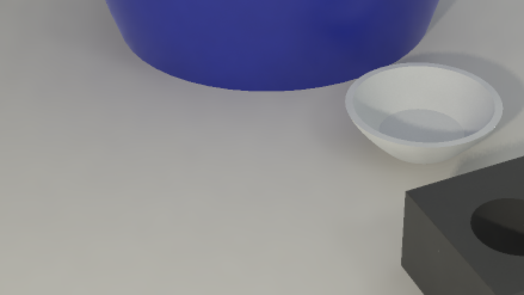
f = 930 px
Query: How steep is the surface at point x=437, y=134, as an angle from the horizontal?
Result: 0°
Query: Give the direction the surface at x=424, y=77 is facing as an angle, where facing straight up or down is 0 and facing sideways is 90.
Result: 57°
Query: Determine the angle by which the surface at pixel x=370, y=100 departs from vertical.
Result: 38°
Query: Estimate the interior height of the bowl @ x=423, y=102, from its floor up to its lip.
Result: 19 millimetres
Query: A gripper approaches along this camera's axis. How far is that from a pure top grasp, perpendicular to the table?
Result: 55°
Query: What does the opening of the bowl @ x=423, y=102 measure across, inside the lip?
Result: 73 millimetres
